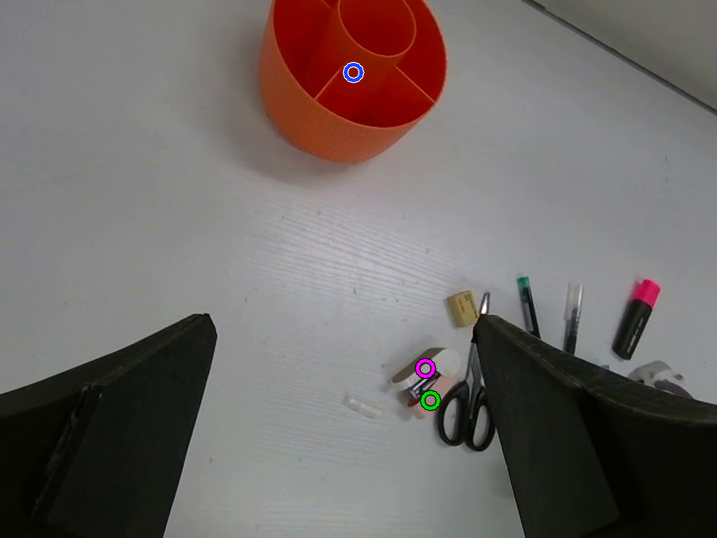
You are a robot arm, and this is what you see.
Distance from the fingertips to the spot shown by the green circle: 26.8cm.
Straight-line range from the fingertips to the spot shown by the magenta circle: 25.7cm.
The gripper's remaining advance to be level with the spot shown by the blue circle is 24.4cm.
